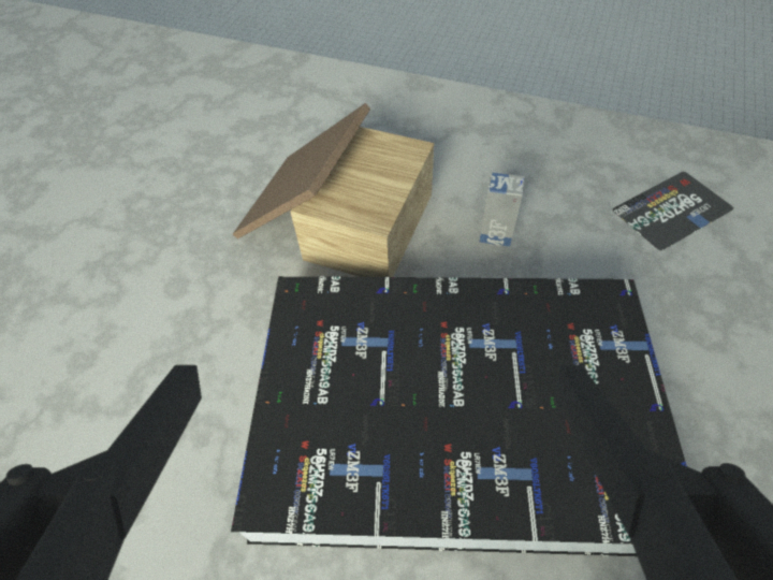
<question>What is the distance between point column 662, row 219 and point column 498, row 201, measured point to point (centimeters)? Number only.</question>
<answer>15</answer>
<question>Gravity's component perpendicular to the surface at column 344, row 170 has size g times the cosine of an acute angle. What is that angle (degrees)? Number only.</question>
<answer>0</answer>
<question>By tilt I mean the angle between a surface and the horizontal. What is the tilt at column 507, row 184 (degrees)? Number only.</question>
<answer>0</answer>
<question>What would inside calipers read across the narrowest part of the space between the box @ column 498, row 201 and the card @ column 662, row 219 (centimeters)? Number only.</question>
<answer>9</answer>
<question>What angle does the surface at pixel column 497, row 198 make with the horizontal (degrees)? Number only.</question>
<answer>89</answer>
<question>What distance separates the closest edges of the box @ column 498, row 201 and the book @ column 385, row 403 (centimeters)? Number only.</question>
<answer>6</answer>
